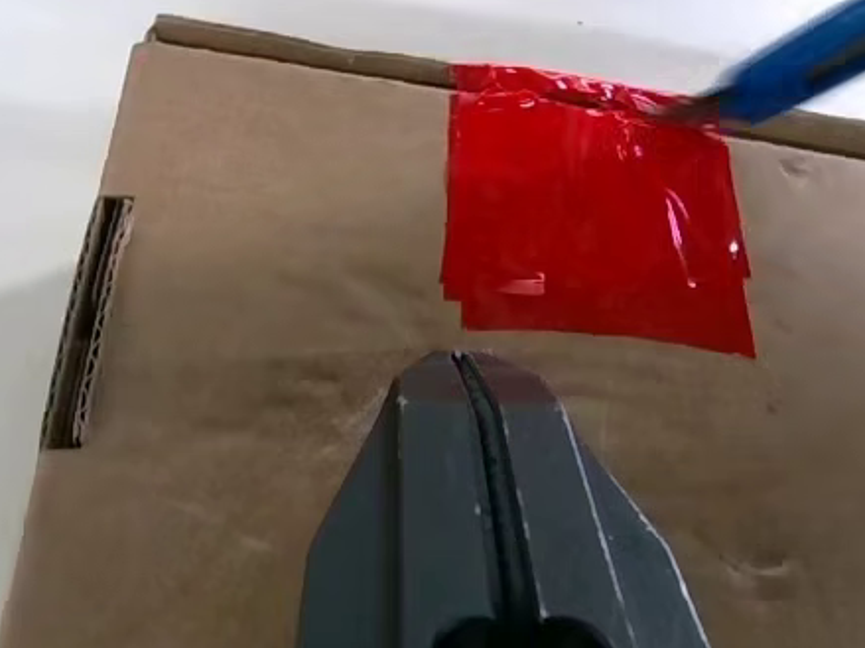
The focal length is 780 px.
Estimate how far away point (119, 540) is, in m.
0.09
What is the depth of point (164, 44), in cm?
12.0
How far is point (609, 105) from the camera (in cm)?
13.1
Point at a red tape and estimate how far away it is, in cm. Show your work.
Location: (594, 207)
Opposite edges: (448, 193), (740, 222)
Size in the image = √((740 - 448)² + (222 - 193)²) = 293 px
Physical size ≈ 4.8 cm
Depth = focal length × physical size / size in the image = 780 × 4.8 / 293 = 12.8 cm
